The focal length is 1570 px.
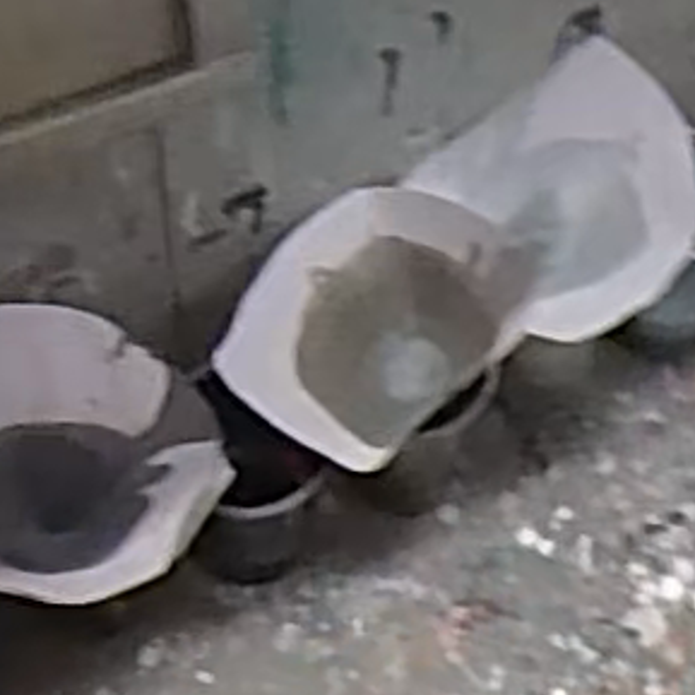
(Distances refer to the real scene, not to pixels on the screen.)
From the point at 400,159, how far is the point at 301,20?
0.11 meters

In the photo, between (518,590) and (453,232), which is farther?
(518,590)

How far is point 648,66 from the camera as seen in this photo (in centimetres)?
68.5

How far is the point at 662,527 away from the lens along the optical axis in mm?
732

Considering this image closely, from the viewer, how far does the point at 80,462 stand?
0.67m

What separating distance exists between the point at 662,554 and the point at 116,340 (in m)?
0.27

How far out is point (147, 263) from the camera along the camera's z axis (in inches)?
24.86

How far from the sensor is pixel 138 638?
0.69m

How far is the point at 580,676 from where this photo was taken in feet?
2.26

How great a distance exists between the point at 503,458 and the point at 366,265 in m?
0.13

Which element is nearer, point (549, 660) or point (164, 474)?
point (164, 474)

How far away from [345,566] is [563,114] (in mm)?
223

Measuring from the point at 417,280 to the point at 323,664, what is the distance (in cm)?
17.4

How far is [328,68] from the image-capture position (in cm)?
59.7

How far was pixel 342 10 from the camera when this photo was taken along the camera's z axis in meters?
0.58

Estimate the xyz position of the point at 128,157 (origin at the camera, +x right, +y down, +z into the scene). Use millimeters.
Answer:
(-82, -71, 586)

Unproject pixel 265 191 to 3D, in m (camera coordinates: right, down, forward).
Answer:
(-0.033, -0.063, 0.633)

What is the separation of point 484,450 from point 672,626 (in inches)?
4.59

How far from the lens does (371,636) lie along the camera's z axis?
69.7 cm

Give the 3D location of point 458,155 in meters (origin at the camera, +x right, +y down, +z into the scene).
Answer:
(0.047, -0.083, 0.682)
